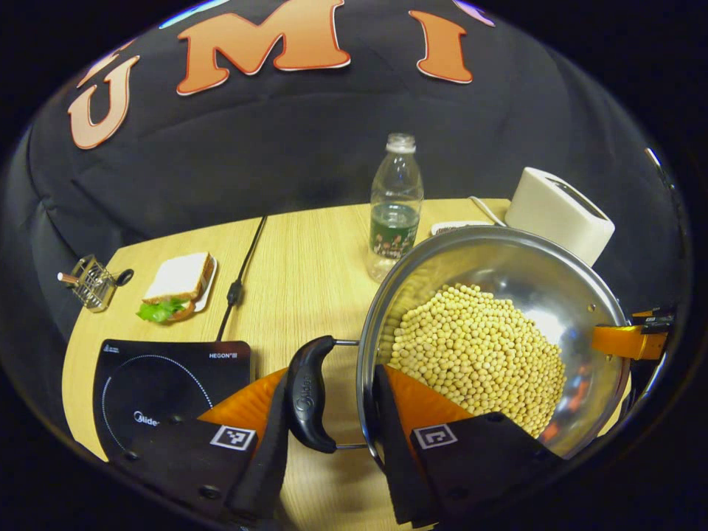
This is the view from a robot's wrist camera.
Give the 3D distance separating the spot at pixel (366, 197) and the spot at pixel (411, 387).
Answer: Roughly 19.2 inches
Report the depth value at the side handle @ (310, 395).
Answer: Roughly 4.1 inches
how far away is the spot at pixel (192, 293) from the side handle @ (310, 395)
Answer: Roughly 10.3 inches
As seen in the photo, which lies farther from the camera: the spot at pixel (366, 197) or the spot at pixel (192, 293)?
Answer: The spot at pixel (366, 197)
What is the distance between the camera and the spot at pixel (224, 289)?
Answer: Roughly 12.5 inches
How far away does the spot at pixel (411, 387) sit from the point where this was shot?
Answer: Roughly 4.2 inches
